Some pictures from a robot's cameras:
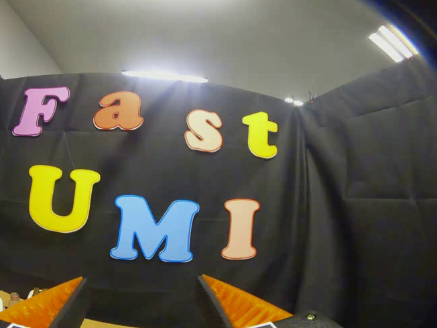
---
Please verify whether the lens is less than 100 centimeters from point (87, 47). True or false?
false
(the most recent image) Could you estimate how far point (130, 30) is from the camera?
184.9 centimeters
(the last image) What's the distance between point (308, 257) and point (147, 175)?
84.3 centimeters
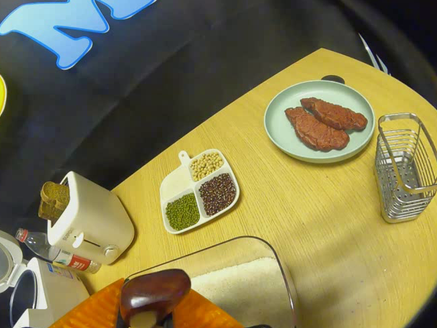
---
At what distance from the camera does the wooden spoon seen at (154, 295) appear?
7.2 centimeters
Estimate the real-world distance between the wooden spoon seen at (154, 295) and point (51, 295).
33.2 centimeters
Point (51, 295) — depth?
21.1 centimeters
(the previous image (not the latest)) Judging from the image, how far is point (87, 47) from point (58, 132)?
208.7 centimeters
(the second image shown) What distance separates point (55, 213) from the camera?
32.0 centimeters
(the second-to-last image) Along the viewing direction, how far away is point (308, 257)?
84.6 centimeters
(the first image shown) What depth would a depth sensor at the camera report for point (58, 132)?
74.0 centimeters
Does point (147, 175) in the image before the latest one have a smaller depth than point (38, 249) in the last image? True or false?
false
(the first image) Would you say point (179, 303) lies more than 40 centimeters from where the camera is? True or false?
true
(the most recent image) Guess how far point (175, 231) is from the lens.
36.5 centimeters
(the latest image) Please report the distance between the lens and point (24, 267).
28.5 centimeters
